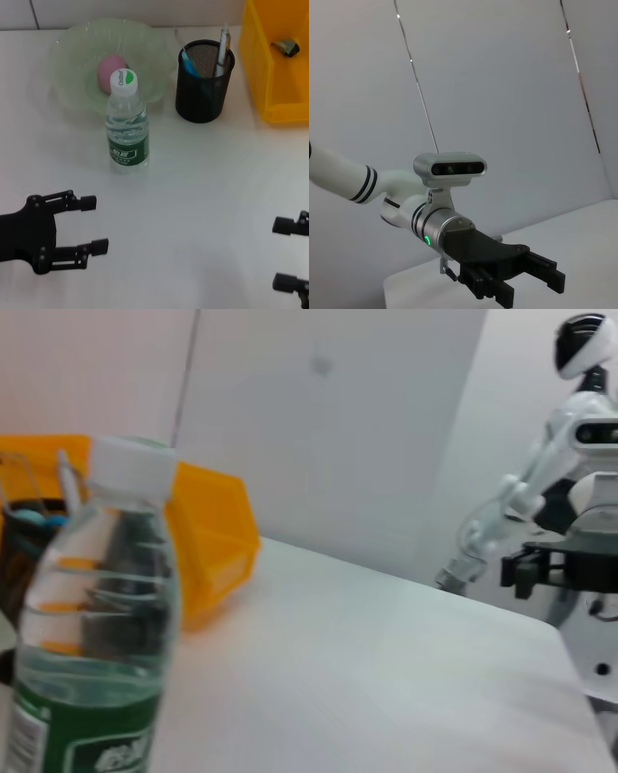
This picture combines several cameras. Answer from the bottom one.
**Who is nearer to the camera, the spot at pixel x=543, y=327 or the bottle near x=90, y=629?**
The bottle near x=90, y=629.

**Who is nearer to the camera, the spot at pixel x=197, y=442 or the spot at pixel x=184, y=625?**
The spot at pixel x=184, y=625.

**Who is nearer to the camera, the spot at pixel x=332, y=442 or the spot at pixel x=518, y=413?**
The spot at pixel x=332, y=442.

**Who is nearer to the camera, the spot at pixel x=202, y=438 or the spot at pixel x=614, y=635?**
The spot at pixel x=202, y=438.

